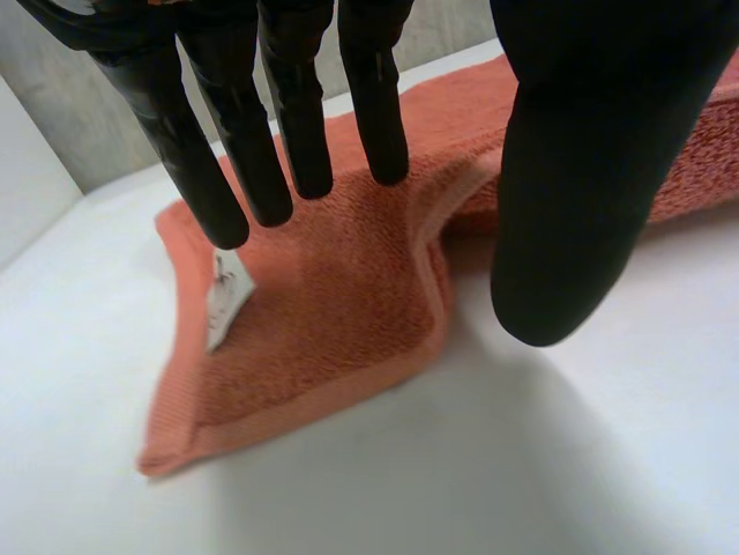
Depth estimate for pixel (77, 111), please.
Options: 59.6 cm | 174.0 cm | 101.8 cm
59.6 cm

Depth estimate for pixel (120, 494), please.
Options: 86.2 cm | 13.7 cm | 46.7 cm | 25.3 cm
13.7 cm

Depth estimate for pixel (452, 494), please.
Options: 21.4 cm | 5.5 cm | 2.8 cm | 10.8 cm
10.8 cm

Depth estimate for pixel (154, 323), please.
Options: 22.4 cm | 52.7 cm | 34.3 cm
22.4 cm

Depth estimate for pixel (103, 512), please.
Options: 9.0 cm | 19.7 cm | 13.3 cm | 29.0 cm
13.3 cm

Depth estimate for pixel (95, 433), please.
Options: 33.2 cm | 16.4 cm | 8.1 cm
16.4 cm

